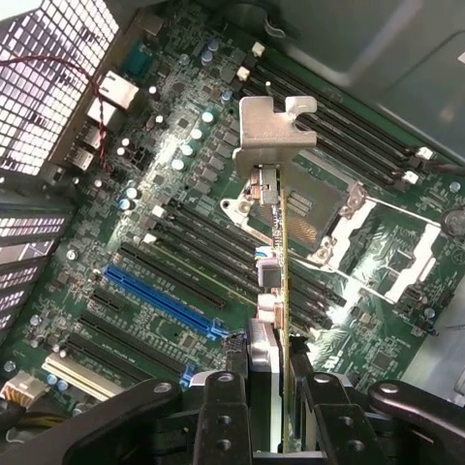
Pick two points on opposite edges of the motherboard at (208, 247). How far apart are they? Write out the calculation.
True size ~ 29.7 cm
Opposite edges: (76, 178), (414, 356)
Size in pixels = sqrt((414 - 76)**2 + (356 - 178)**2) = 382 px
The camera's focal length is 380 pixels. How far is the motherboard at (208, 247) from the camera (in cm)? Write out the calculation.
Distance from the camera = focal length * true size / size in pixels = 380 * 29.7 / 382 = 29.5 cm
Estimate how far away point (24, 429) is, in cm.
26.0
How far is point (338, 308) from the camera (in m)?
0.295
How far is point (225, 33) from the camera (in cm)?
28.4
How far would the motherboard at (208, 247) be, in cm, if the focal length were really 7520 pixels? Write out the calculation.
Distance from the camera = focal length * true size / size in pixels = 7520 * 29.7 / 382 = 584.7 cm
